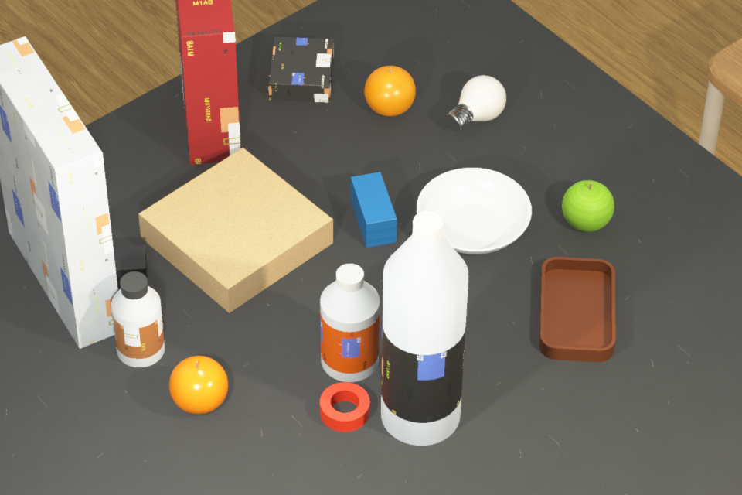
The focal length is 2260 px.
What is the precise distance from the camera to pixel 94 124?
2.804 metres

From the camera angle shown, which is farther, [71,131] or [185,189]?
[185,189]

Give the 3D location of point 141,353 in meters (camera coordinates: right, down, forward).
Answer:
(-0.257, 0.119, 2.523)

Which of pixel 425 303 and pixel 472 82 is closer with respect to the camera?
pixel 425 303

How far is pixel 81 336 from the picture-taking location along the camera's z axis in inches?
100.18

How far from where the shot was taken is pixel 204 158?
275.2 centimetres

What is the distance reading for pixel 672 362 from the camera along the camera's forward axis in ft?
8.374

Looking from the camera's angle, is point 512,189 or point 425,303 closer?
point 425,303

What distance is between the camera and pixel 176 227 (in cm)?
262.9

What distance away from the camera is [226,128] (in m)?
2.719

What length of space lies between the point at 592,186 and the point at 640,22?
1627mm

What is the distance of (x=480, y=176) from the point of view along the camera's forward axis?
2709 mm

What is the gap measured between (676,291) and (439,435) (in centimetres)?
35.8

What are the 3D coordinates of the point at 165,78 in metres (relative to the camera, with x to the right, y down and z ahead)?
(-0.376, -0.308, 4.117)

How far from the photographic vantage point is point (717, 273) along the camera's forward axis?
264.4 cm

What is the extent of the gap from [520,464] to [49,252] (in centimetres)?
57.2

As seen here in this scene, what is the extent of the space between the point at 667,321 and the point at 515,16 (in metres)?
0.544

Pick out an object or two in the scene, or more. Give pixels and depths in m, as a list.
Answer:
- box [209, 79]: 2.656 m
- bottle [137, 322]: 2.483 m
